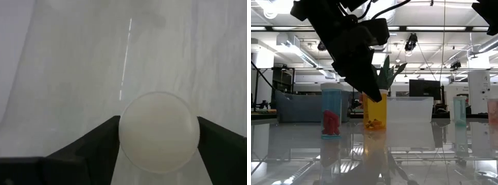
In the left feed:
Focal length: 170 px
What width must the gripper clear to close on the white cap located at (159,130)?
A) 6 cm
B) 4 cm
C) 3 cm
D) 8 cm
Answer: B
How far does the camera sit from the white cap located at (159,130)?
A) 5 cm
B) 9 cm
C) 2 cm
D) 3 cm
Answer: B
